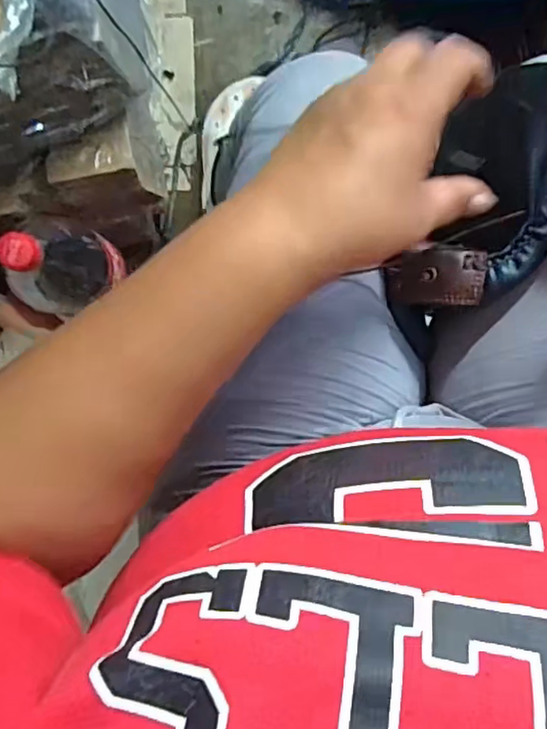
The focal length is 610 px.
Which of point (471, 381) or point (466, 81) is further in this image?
point (471, 381)

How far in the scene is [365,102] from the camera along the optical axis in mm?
268

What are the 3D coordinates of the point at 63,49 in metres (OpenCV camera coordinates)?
(-0.164, -0.254, 0.540)

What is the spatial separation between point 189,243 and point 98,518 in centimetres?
12.1

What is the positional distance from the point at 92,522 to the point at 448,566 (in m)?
0.158

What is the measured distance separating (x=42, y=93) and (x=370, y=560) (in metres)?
0.559

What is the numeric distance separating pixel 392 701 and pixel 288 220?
0.612 feet

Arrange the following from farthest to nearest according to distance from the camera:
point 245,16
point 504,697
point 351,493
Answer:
point 245,16 > point 351,493 > point 504,697

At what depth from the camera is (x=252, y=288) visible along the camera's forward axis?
0.263 metres

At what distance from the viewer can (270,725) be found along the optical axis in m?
0.142

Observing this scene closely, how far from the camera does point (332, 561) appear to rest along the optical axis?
17.5 centimetres

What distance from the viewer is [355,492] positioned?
23.6cm

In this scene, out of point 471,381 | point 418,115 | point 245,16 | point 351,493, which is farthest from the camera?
point 245,16

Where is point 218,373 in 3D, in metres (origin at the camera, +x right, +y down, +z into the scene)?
(-0.021, 0.005, 0.272)

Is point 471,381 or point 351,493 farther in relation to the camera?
point 471,381

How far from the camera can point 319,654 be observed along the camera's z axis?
0.495ft

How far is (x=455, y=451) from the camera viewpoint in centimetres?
24.2

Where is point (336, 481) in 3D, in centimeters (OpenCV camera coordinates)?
(2.7, 4.8, 24.3)

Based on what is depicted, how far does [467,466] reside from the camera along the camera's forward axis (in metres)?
0.231

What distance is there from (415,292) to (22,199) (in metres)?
0.453

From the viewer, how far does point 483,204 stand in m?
0.307

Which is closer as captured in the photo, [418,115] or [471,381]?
[418,115]

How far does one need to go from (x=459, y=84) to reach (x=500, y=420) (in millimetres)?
181
